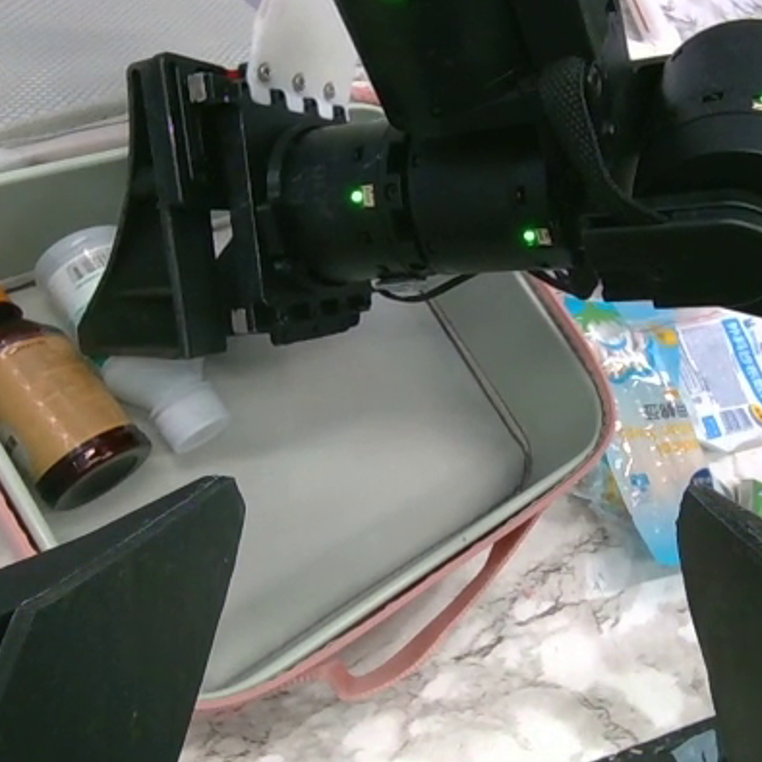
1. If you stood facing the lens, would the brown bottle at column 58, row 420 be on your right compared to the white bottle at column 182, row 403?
yes
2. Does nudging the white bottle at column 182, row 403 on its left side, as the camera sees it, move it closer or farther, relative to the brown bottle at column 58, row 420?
farther
